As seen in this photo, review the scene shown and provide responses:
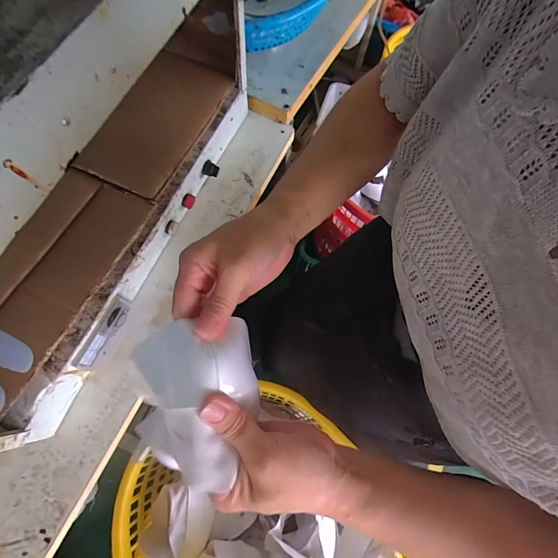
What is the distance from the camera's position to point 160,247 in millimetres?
603

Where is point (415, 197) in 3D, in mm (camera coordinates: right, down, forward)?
(100, -60, 233)

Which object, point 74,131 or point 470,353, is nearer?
point 470,353

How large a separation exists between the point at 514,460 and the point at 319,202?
0.739ft

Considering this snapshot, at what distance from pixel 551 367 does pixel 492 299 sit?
4.5 cm

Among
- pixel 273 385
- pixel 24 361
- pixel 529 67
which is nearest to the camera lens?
pixel 529 67

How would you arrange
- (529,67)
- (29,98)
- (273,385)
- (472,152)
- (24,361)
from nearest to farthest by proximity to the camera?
(529,67), (472,152), (29,98), (24,361), (273,385)

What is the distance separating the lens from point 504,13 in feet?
0.558

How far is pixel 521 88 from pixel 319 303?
0.843 feet

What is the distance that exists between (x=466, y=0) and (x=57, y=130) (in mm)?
349

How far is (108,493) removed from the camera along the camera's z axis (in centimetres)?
110.0

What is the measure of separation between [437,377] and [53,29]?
1.424ft

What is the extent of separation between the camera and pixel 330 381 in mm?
431

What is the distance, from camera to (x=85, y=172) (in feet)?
1.869

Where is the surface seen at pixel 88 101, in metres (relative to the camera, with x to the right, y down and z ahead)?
(-0.195, -0.182, 0.323)

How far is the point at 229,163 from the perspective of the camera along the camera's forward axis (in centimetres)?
69.5

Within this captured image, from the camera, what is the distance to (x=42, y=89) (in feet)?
0.906

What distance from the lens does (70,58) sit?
28.9cm

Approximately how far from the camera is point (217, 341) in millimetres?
230

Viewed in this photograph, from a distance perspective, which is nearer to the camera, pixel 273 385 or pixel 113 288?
pixel 113 288

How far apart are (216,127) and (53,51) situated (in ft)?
1.256

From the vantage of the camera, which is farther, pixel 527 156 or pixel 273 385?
pixel 273 385

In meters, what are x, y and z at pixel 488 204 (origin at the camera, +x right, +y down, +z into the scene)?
(0.125, -0.044, 0.188)
